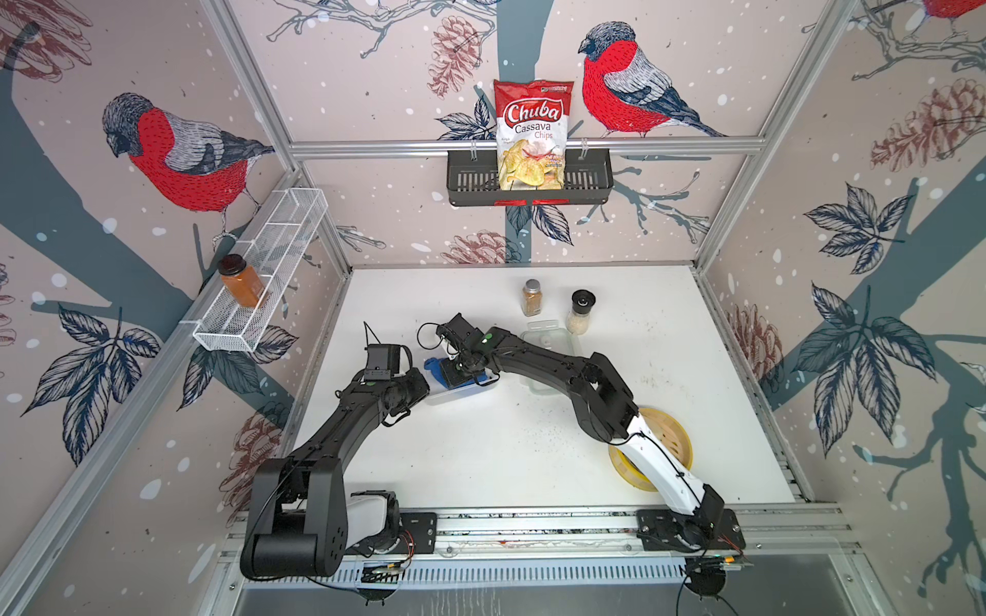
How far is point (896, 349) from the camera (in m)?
0.66
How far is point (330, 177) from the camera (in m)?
1.02
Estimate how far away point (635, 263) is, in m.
1.27
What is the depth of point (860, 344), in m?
0.72
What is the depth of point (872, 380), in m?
0.70
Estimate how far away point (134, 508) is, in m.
0.58
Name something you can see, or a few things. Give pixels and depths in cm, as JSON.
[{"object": "orange sauce bottle", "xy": [241, 282], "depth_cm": 67.2}, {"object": "black cap salt shaker", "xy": [583, 301], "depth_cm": 98.8}, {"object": "red cassava chips bag", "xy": [532, 117], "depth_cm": 86.5}, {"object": "aluminium front rail", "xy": [832, 525], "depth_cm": 76.5}, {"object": "brown spice jar", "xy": [532, 296], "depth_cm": 104.0}, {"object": "white wire mesh shelf", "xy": [273, 244], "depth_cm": 85.3}]
